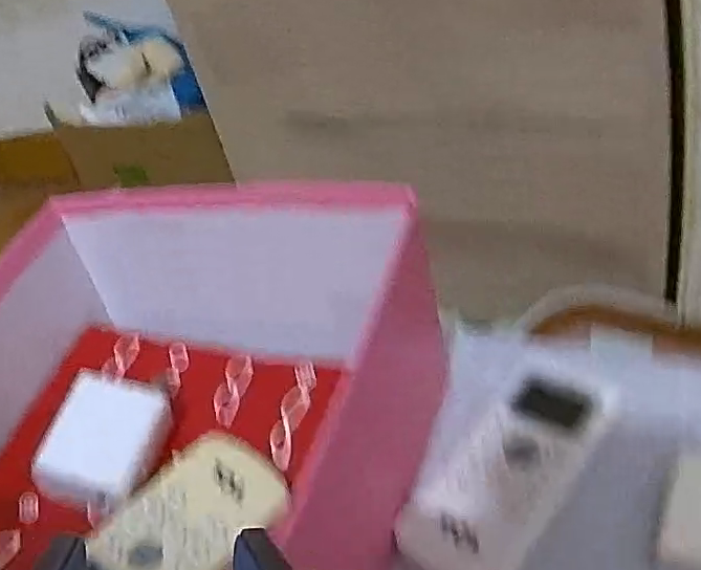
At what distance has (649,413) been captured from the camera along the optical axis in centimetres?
34.8

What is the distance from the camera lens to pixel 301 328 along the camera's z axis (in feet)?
1.29

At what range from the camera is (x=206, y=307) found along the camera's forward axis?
40.5cm

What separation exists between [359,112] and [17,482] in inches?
18.71

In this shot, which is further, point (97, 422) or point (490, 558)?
point (97, 422)

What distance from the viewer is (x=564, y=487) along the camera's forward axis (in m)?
0.32

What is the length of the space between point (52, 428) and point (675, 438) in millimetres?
293

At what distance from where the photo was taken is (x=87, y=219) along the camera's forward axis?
396 millimetres

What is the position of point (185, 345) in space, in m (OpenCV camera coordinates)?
(-0.087, 0.032, 0.407)

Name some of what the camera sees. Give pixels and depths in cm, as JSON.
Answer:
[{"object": "white remote", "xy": [503, 467], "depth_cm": 32.7}]

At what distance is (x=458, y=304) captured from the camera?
817mm

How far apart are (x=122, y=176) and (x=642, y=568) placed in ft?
2.90

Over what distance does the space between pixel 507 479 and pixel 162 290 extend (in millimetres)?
205

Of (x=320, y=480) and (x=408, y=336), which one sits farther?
(x=408, y=336)

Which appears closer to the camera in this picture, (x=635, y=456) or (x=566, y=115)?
(x=635, y=456)

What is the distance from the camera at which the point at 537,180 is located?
683mm

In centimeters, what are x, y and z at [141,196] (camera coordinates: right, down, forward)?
(-10.3, -4.6, 38.0)

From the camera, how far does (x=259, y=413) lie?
0.37m
